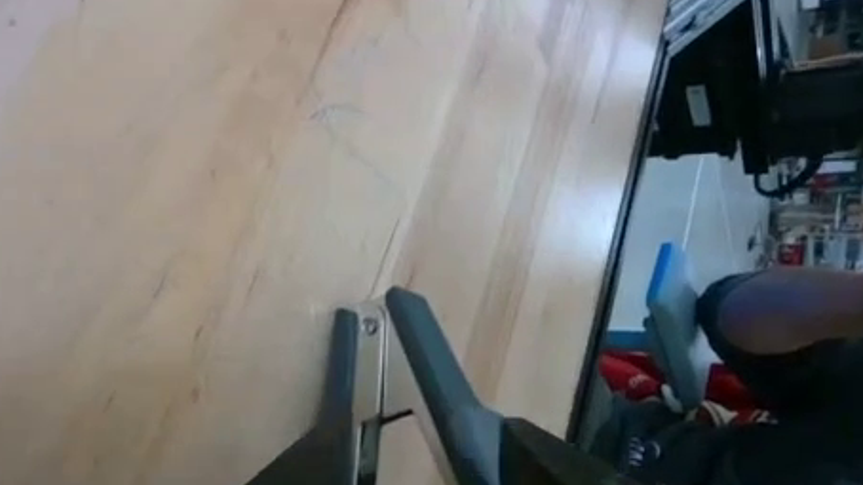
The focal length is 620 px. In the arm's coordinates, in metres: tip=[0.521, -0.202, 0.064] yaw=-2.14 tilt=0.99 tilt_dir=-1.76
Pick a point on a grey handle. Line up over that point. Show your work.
Grey handle: at (453, 434)
Spot straight below the gripper: (429, 440)
Gap right in the picture ≈ -0.002 m
Gap up in the picture ≈ 0.002 m
Picture right, in the arm's axes = (cos(yaw), sin(yaw)) = (cos(-2.14), sin(-2.14)) = (-0.539, -0.842)
Picture up, in the arm's axes = (-sin(yaw), cos(yaw)) = (0.842, -0.539)
Move = gap right * picture right + gap up * picture up = -0.002 * (-0.539, -0.842) + 0.002 * (0.842, -0.539) = (0.003, 0.001) m
Goal = tip + move = (0.521, -0.202) + (0.003, 0.001) = (0.524, -0.201) m
Distance to move = sqrt(0.003^2 + 0.001^2) = 0.003 m
Lined up before the move (within 0.02 m)? 0.003 < 0.02, so yes
